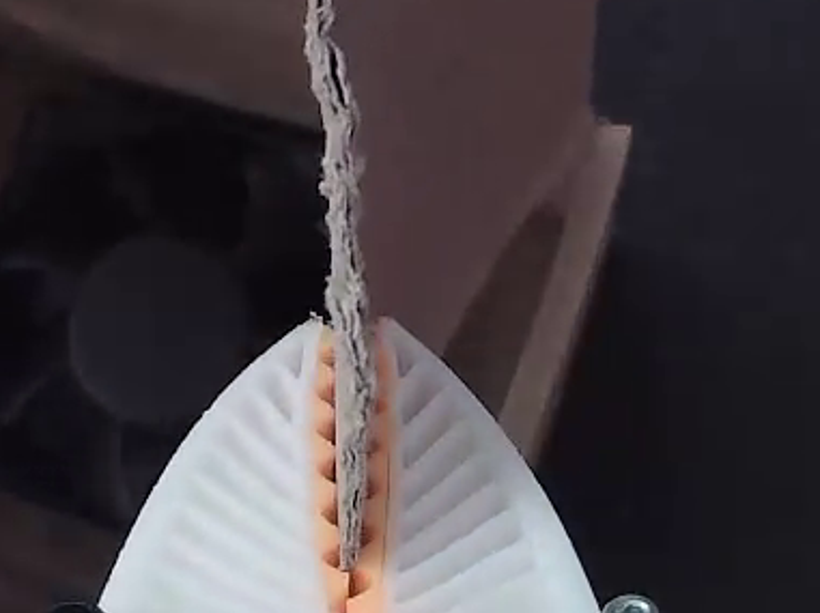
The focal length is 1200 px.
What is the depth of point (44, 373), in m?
0.27
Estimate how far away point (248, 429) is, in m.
0.13
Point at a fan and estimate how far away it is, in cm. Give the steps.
Pixel: (158, 246)
Opposite edges: (78, 514), (206, 105)
Size in pixels = √((206 − 78)² + (514 − 105)²) = 429 px
Real size ≈ 10.2 cm
Depth = focal length × real size ÷ size in pixels = 1200 × 10.2 ÷ 429 = 28.5 cm
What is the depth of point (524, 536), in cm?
11.2
